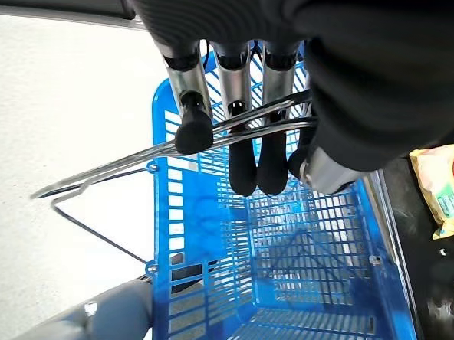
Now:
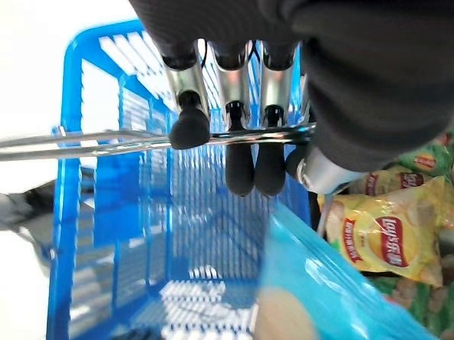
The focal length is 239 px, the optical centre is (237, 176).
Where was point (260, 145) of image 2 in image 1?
moved
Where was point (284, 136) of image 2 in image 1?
moved
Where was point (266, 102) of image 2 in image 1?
moved
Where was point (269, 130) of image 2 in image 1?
moved
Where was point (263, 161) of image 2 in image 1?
moved
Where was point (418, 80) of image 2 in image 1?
on the gripper
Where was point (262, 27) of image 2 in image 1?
on the gripper
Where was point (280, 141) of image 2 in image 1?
moved
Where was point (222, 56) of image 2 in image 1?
on the gripper
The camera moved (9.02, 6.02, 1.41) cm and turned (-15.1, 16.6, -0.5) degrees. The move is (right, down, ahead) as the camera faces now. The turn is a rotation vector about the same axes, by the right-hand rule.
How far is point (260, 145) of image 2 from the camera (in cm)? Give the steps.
Match in image 1: it moved, so can't triangulate
Estimated depth ≈ 12.8 cm
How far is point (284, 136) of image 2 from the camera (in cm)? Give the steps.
Match in image 1: it moved, so can't triangulate
Estimated depth ≈ 12.1 cm
